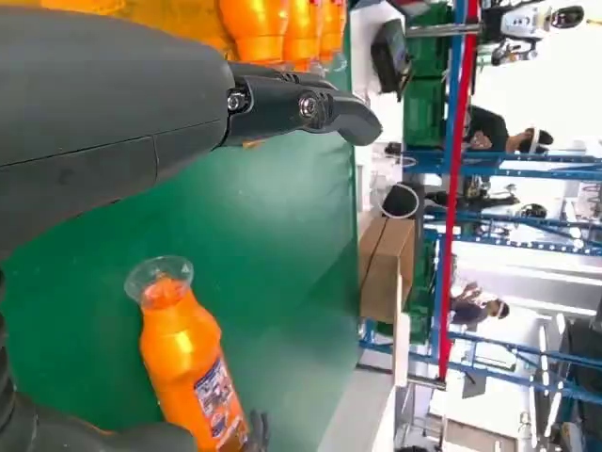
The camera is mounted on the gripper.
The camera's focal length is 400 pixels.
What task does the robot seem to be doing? Picking up or moving bottles
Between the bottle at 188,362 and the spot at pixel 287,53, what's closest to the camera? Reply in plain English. The bottle at 188,362 is closer to the camera.
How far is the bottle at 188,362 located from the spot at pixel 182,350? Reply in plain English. ~0.011 m
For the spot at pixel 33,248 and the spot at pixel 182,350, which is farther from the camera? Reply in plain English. The spot at pixel 182,350.
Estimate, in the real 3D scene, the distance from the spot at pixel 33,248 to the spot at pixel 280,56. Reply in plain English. It's about 0.304 m.
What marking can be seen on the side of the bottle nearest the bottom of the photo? It has a dark printed label with lighter graphics on it.
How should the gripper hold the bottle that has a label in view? Gently around its body, without squeezing hard
